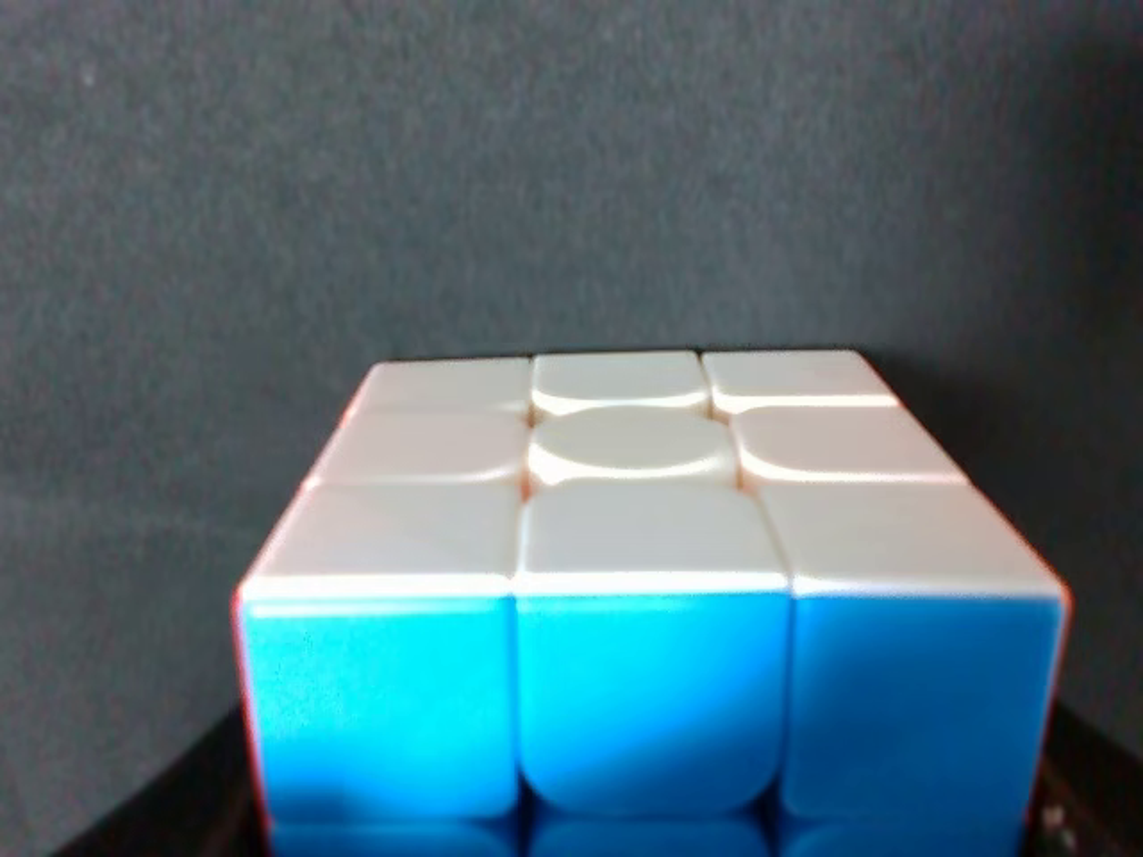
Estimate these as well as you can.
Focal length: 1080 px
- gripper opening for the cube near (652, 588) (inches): 0.7
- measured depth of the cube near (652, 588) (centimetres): 7.6
